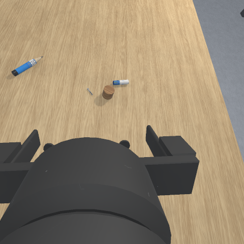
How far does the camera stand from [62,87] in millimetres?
474

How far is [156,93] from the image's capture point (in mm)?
562

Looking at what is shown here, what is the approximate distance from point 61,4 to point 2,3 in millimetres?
203

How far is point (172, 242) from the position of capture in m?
0.382

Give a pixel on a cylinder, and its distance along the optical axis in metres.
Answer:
(108, 92), 0.476 metres

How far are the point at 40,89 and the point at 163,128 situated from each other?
370 mm

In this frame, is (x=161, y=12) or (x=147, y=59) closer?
(x=147, y=59)

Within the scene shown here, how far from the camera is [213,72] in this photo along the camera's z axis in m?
0.685

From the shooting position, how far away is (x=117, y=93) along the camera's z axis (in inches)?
20.39

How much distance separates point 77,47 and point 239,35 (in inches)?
100.17

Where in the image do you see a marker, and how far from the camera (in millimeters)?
(25, 66), 454 millimeters

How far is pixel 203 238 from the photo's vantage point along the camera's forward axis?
0.405 metres

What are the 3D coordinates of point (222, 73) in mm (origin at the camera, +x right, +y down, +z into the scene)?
(1044, -502, 1861)

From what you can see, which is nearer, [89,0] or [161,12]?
[89,0]

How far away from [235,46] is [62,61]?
2.378m

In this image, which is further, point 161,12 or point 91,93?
point 161,12

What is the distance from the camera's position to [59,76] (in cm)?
48.9

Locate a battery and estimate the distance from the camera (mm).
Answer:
(120, 82), 524 mm

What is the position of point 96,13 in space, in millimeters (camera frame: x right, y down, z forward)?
(-102, -433, 663)

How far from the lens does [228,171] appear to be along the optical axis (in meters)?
0.504
